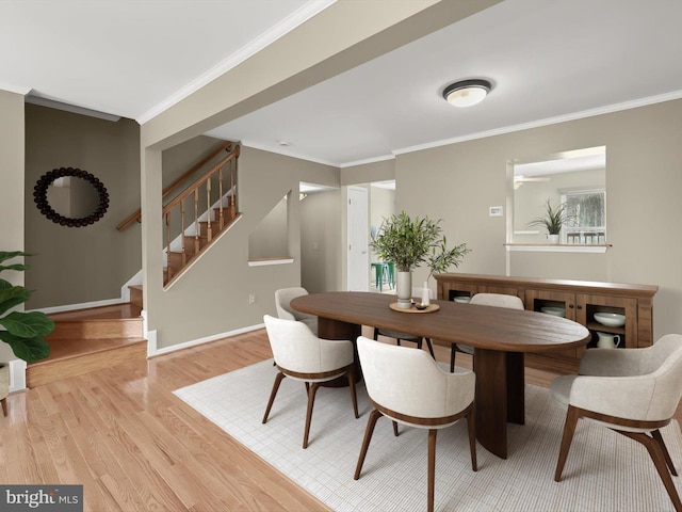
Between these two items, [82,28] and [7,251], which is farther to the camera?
[7,251]

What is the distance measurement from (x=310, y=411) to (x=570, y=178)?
23.9 feet

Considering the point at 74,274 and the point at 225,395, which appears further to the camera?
the point at 74,274

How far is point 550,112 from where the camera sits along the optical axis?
359 cm

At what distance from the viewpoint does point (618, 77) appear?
2822mm

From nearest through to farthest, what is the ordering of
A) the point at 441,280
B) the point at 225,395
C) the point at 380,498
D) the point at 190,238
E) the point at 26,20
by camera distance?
1. the point at 380,498
2. the point at 26,20
3. the point at 225,395
4. the point at 441,280
5. the point at 190,238

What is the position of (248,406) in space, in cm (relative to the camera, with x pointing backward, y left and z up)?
(-263, 69, -113)

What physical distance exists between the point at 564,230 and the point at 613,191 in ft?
12.9

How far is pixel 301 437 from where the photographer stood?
223 centimetres

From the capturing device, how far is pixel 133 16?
79.0 inches

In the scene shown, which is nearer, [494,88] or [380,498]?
[380,498]

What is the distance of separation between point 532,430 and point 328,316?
1.52m

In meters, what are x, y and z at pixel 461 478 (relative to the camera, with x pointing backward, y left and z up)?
(-1.84, -0.63, -1.16)

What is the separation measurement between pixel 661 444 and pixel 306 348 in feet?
6.06

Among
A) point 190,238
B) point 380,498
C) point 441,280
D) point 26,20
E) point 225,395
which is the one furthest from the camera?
point 190,238

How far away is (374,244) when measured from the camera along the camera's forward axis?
8.52ft

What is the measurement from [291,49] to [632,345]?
11.2 feet

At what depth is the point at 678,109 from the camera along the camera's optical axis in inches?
124

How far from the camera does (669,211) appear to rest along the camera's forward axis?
3.21 metres

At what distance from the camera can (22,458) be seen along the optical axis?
2.01 metres

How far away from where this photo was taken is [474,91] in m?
2.82

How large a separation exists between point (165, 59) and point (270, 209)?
8.68 ft

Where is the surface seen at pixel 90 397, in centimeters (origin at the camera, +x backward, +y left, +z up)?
(-278, 199, -112)
